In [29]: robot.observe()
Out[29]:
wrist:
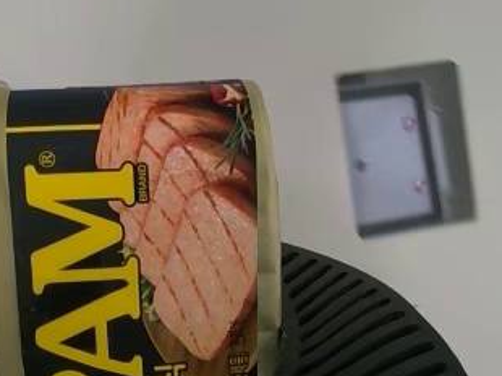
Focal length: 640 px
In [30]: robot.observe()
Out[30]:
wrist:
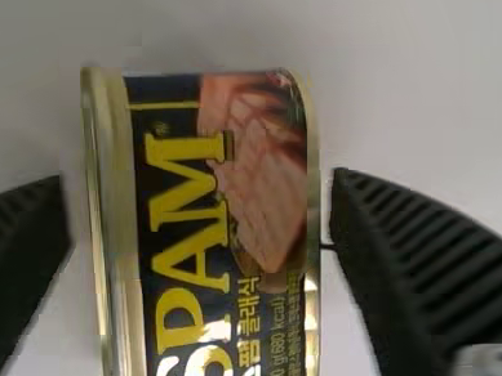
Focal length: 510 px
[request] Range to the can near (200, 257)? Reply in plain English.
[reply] About 9.9cm from the camera.
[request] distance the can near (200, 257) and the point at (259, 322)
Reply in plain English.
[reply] Close to 2.4cm.
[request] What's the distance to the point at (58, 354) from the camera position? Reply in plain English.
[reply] Approximately 15.5cm.
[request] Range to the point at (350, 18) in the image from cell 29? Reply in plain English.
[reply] Looks like 24.7cm.
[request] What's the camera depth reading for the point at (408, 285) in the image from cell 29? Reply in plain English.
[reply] The point at (408, 285) in the image from cell 29 sits about 24.8cm away.
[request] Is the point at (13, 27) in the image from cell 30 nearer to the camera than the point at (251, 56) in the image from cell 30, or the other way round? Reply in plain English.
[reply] It looks like the point at (13, 27) in the image from cell 30 is nearer.
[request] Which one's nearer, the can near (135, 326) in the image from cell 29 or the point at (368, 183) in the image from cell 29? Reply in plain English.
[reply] The can near (135, 326) in the image from cell 29, by the look of it.
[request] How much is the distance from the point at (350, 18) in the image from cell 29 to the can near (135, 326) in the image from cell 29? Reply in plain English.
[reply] My estimate is 18.4cm.
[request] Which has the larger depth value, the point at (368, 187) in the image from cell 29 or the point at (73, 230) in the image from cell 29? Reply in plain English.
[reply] My answer is the point at (368, 187) in the image from cell 29.
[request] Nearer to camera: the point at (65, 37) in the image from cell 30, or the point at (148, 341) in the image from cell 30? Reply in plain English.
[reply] Closer: the point at (148, 341) in the image from cell 30
